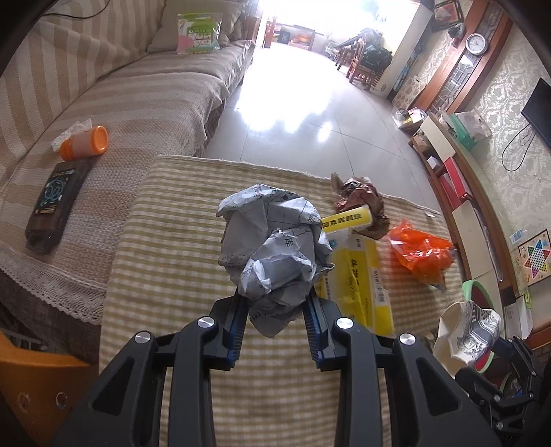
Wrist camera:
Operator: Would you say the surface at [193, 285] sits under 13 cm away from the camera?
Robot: Nope
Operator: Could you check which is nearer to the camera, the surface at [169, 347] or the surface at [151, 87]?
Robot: surface at [169, 347]
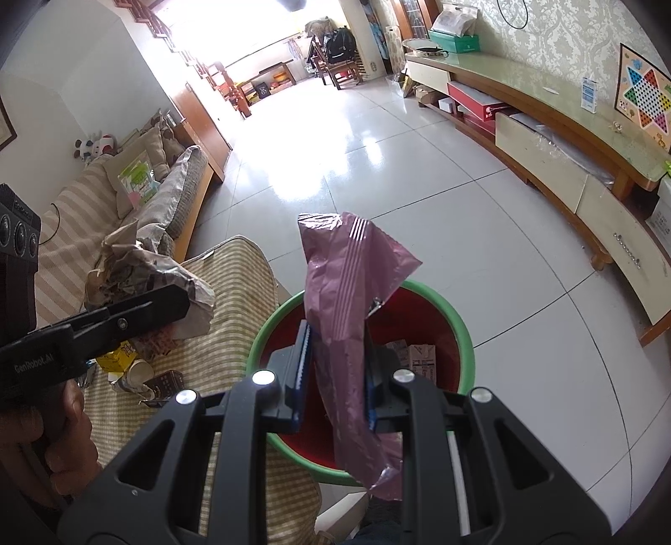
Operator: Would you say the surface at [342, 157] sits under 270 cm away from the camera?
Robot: Yep
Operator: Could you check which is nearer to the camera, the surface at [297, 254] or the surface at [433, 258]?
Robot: surface at [433, 258]
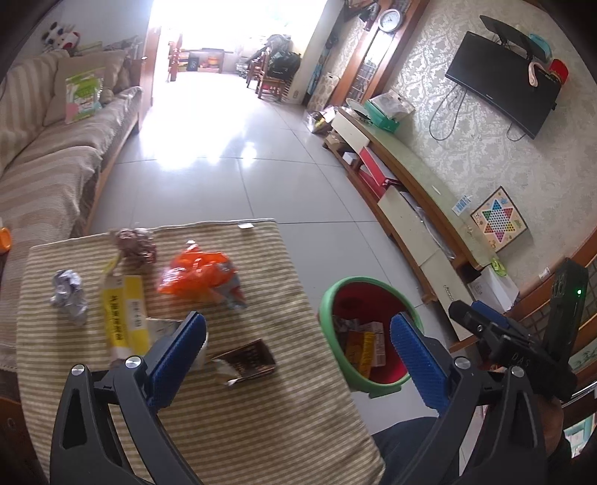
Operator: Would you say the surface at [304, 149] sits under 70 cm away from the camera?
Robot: Nope
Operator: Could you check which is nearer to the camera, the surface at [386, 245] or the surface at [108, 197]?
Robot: surface at [108, 197]
